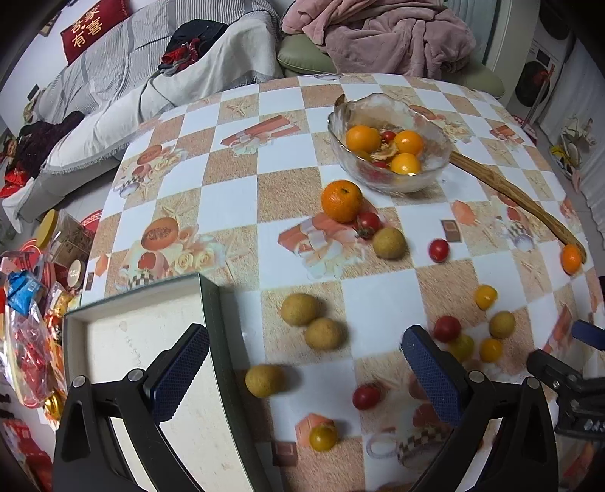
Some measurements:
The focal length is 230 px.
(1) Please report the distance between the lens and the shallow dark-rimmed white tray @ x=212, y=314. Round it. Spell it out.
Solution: sixteen centimetres
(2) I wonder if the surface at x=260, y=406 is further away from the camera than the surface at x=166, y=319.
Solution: no
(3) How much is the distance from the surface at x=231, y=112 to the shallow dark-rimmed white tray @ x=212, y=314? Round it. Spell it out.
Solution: thirty centimetres
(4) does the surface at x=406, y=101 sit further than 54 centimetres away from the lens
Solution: no
